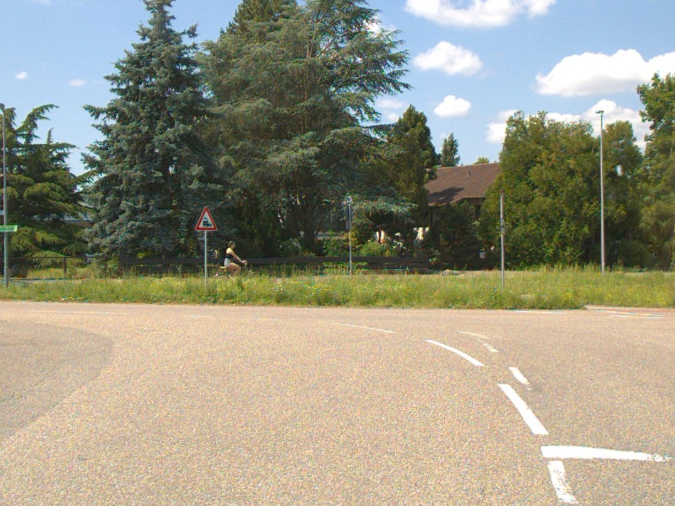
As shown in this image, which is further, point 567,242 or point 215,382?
point 567,242

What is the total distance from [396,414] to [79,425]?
8.68ft

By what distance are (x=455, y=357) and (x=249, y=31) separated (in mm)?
54433

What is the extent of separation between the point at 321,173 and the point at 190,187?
9612mm

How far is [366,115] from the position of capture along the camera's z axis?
6100cm

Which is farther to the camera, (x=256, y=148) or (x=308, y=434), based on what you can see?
(x=256, y=148)

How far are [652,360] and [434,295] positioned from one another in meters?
16.3

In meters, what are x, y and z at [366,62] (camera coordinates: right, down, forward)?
(1.63, -10.39, 57.73)

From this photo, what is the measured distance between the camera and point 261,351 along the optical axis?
13374mm

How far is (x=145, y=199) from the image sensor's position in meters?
48.8

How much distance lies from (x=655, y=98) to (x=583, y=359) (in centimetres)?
6251

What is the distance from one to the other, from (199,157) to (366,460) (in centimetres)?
4415

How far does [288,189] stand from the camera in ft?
198

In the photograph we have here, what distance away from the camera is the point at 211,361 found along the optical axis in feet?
40.3

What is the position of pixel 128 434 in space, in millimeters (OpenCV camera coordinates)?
(-1605, 1330, 7760)

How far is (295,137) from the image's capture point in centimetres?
6056

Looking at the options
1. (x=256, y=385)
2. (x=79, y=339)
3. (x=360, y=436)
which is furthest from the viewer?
(x=79, y=339)

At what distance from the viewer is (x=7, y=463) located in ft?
22.7

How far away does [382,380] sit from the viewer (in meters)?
10.7

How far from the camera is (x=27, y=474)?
6597 mm

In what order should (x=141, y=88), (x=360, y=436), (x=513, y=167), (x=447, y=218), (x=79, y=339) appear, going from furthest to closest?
(x=447, y=218) > (x=513, y=167) > (x=141, y=88) > (x=79, y=339) > (x=360, y=436)

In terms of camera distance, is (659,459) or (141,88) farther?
(141,88)

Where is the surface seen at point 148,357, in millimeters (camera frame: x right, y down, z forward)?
(-2362, 1243, 12608)
